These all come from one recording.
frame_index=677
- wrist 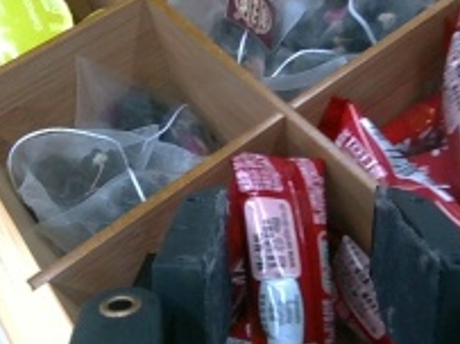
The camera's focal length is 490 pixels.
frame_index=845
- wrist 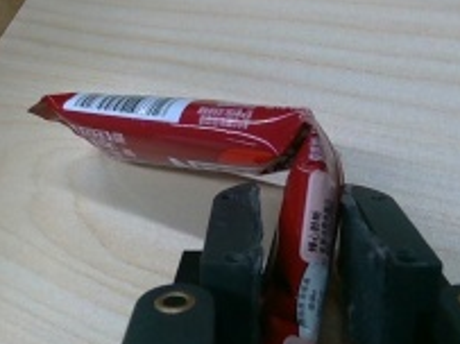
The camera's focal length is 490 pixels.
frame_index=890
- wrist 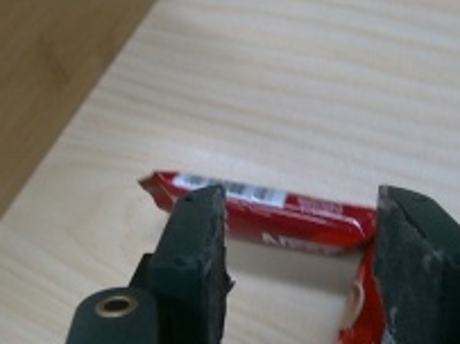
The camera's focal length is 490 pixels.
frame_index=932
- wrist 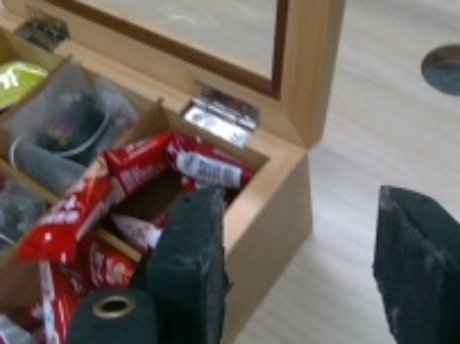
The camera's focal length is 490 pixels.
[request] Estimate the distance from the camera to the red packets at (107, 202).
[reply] Estimated at 214 millimetres.
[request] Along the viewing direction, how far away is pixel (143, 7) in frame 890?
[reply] That's 225 millimetres.
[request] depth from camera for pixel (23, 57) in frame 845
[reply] Somewhere near 177 millimetres.
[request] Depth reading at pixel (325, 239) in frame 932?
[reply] Its depth is about 273 millimetres.
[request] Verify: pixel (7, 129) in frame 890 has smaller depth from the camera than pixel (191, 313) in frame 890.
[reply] nope
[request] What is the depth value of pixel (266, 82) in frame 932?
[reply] Somewhere near 220 millimetres.
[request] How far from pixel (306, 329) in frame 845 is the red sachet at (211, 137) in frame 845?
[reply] Roughly 37 millimetres in a straight line.
